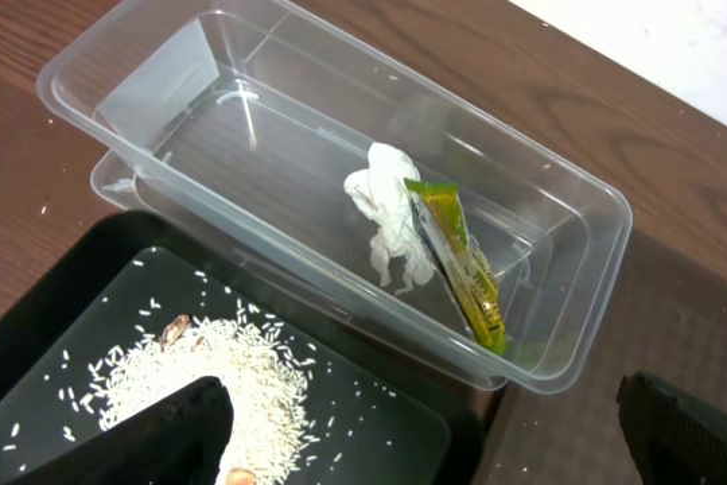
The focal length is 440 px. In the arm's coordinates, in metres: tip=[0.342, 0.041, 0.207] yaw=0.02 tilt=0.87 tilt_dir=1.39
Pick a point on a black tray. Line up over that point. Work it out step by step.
Black tray: pixel (63, 318)
Going straight down, the gripper lands at: (344, 413)
Error right in the image ≈ -0.179 m
Error up in the image ≈ 0.053 m
Image right, in the arm's axes = (cos(yaw), sin(yaw)) = (cos(0.02), sin(0.02)) = (1.000, 0.020)
Image up, in the arm's axes = (-sin(yaw), cos(yaw)) = (-0.020, 1.000)
Move = error right × image right + error up × image up = -0.179 × (1.000, 0.020) + 0.053 × (-0.020, 1.000) = (-0.180, 0.049) m
New position = tip + move = (0.342, 0.041) + (-0.180, 0.049) = (0.162, 0.090) m
Distance to move = √((-0.180)² + 0.049²) = 0.187 m
Lined up before the move (within 0.02 m)? 0.187 ≥ 0.02, so no
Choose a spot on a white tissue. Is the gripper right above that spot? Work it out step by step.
White tissue: pixel (374, 187)
Going straight down, the gripper lands at: (344, 413)
Error right in the image ≈ 0.007 m
Error up in the image ≈ 0.150 m
Image right, in the arm's axes = (cos(yaw), sin(yaw)) = (cos(0.02), sin(0.02)) = (1.000, 0.020)
Image up, in the arm's axes = (-sin(yaw), cos(yaw)) = (-0.020, 1.000)
Move = error right × image right + error up × image up = 0.007 × (1.000, 0.020) + 0.150 × (-0.020, 1.000) = (0.004, 0.150) m
New position = tip + move = (0.342, 0.041) + (0.004, 0.150) = (0.346, 0.191) m
Distance to move = √(0.004² + 0.150²) = 0.150 m
Lined up (within 0.02 m)? 0.150 ≥ 0.02, so no
